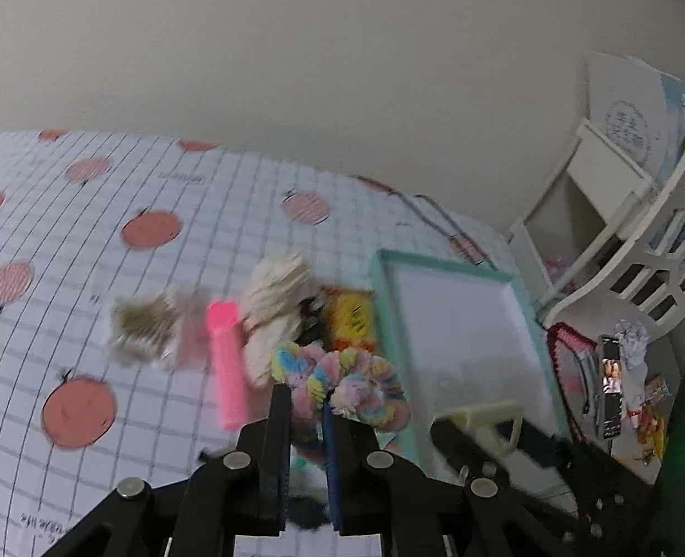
Say how far the surface at (x=162, y=387) is from the surface at (x=223, y=376). A rough figure will do.
=> Best guess: 57mm.
Is the surface at (x=223, y=376) more distant from the camera than 200mm? Reply YES or NO.
=> YES
Tell me how far into the scene the surface at (x=162, y=387) sits, measured from the camera. A rough figure will do.
=> It's about 240mm away.
Judge whether the surface at (x=301, y=493) lies more than 500mm away from the camera. Reply YES or NO.
=> NO
What depth does the camera see the surface at (x=497, y=282) at? A rough figure will do.
=> The camera is 476mm from the surface at (x=497, y=282).
